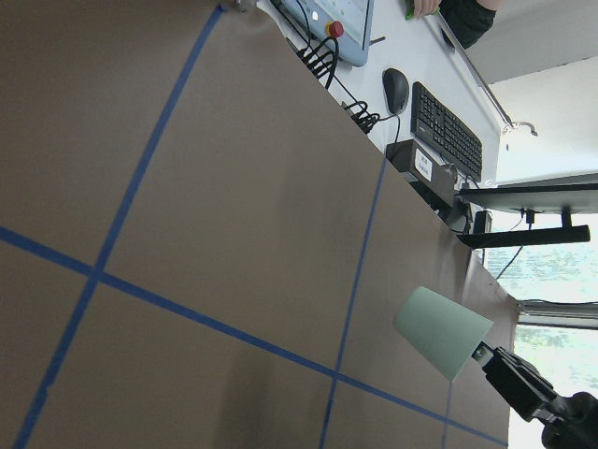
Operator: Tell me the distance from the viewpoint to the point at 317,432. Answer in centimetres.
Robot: I'd say 62.2 cm.
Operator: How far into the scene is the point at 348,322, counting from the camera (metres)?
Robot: I'd estimate 0.694 m.
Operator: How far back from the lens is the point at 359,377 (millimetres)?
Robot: It's 705 mm away.
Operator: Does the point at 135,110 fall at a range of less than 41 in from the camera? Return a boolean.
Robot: True
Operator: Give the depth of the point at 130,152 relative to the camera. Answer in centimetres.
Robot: I'd estimate 44.3 cm.
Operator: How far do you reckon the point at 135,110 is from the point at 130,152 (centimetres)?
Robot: approx 4.6 cm
